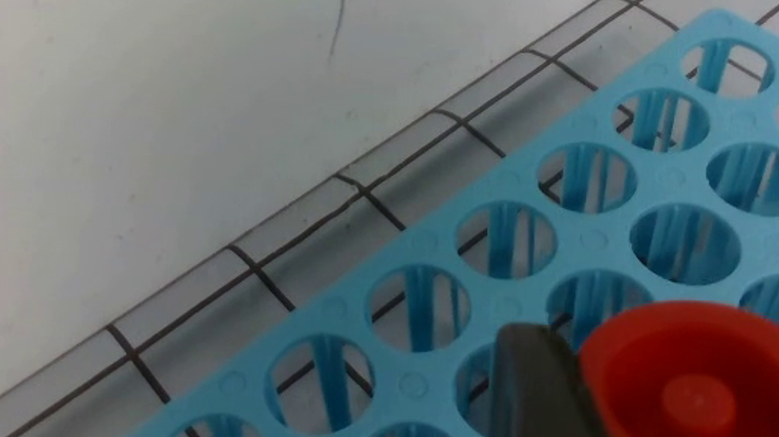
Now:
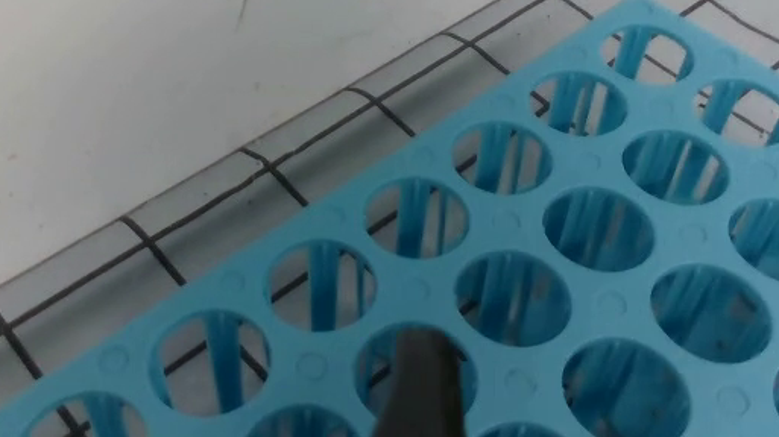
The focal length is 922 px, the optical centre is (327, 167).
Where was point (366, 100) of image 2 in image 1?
[453, 122]
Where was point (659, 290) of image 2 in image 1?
[748, 300]
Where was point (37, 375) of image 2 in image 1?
[165, 399]
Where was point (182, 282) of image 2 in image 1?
[291, 308]
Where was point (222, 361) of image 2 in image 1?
[329, 383]
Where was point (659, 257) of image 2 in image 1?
[746, 269]
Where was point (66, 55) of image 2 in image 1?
[173, 103]
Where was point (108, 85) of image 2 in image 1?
[212, 127]
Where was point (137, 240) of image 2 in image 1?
[245, 267]
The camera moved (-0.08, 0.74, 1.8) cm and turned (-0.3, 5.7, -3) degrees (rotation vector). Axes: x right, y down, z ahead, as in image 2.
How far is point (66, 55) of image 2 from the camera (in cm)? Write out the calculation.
Same point in image 1: (173, 103)
Lens distortion: small
Corrected for the turn = (173, 103) rotated by (0.3, -5.7, 3) degrees = (81, 86)
Shift in y = 86 - 55 = 31 px
Pixels from centre = 86 - 167 = -81 px
Depth = (focal length * move down - pixels from centre * move ahead) / shift = (922 * 0.74 - (-81) * 1.8) / 31 = (682.28 - (-145.8)) / 31 = 828.08 / 31 = 26.7 cm
